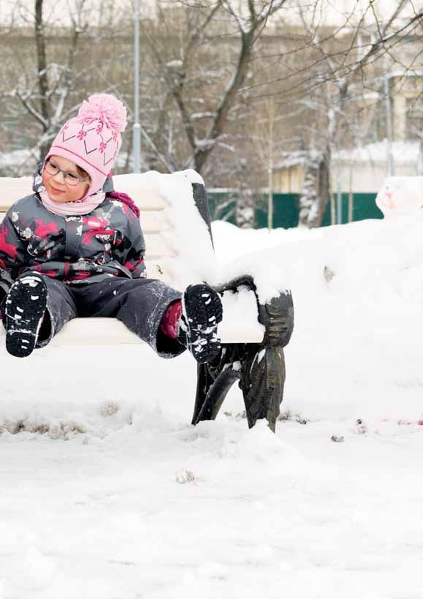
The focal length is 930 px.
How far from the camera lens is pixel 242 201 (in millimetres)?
37656

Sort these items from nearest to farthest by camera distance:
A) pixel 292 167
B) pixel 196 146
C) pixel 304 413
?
pixel 304 413 < pixel 196 146 < pixel 292 167

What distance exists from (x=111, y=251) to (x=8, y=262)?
1.33 feet

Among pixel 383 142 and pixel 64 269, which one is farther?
pixel 383 142

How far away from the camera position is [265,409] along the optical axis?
10.6 ft

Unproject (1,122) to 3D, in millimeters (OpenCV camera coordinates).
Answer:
(-5533, -4665, 24484)

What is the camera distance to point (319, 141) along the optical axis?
116ft

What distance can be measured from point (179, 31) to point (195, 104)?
2593 mm

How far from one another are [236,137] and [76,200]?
86.5 feet

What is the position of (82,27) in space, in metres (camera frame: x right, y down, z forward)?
(-3.17, -6.65, 22.72)

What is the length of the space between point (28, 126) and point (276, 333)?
24.5m

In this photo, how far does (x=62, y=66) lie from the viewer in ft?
73.6

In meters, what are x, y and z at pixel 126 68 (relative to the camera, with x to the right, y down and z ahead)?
(-2.35, -6.41, 25.75)

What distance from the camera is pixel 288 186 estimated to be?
43812 mm

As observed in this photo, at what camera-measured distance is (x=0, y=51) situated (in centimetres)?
2214

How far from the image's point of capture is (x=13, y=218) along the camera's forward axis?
3553 millimetres

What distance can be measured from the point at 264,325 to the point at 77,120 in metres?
1.29

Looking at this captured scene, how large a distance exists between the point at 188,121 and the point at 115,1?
14.0ft

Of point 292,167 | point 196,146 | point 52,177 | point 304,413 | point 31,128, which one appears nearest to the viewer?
point 52,177

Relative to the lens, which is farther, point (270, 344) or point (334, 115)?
point (334, 115)

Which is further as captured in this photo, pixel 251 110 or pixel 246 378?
pixel 251 110

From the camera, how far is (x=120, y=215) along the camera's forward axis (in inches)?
146

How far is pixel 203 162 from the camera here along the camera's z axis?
2234 cm
